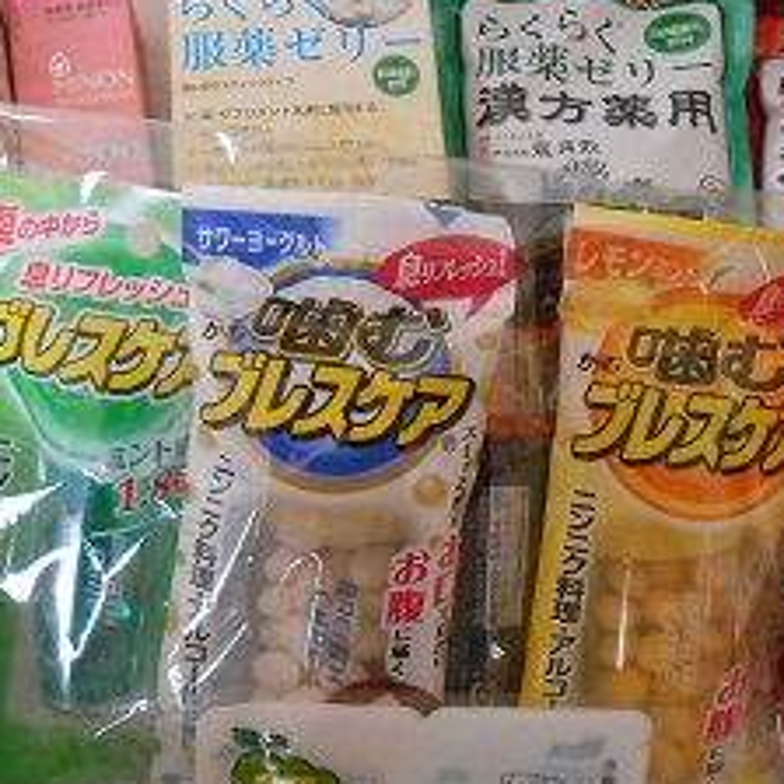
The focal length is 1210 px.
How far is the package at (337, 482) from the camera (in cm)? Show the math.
Endpoints: (206, 187), (180, 779)
Actual size ~ 14.6 cm
Apparent size = sqrt((206 - 180)**2 + (779 - 187)**2) = 593 px
Depth = focal length * actual size / apparent size = 1210 * 14.6 / 593 = 29.8 cm
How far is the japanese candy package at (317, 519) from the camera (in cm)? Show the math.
Endpoints: (206, 188), (180, 779)
Actual size ~ 14.6 cm
Apparent size = sqrt((206 - 180)**2 + (779 - 188)**2) = 592 px
Depth = focal length * actual size / apparent size = 1210 * 14.6 / 592 = 29.8 cm
